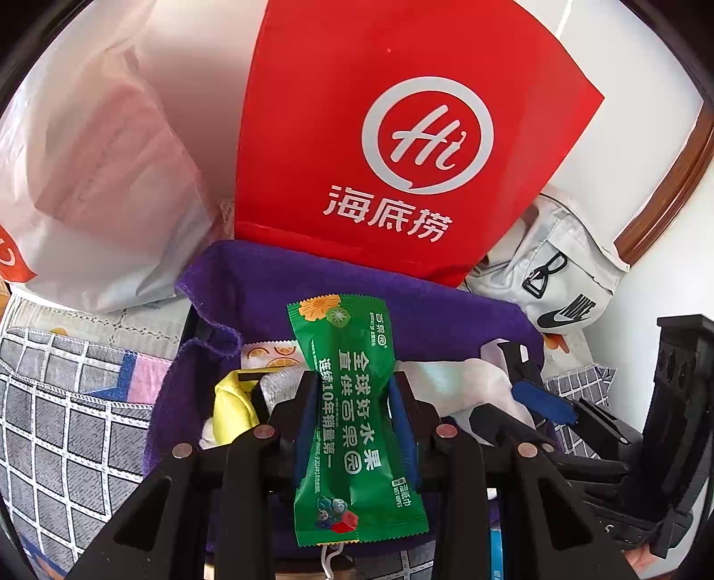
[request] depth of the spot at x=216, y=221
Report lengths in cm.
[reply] Around 20.2 cm
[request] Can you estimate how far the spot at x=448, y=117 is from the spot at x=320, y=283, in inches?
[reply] Around 6.2 in
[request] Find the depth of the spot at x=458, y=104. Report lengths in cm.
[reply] Around 11.6 cm
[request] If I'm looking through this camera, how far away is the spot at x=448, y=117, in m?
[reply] Around 0.124 m
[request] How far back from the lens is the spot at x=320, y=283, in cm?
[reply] Around 22.1 cm
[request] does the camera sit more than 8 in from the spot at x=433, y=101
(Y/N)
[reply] N
